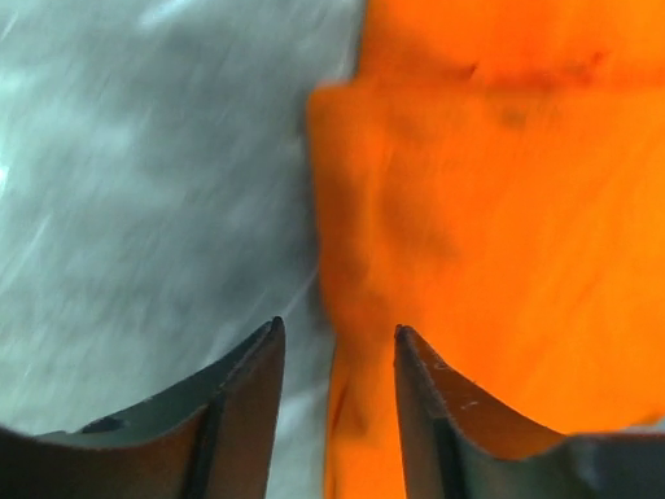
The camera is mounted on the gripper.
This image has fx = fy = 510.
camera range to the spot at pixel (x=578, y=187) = 16.8cm
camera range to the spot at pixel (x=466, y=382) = 9.7cm
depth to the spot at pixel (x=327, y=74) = 13.8cm
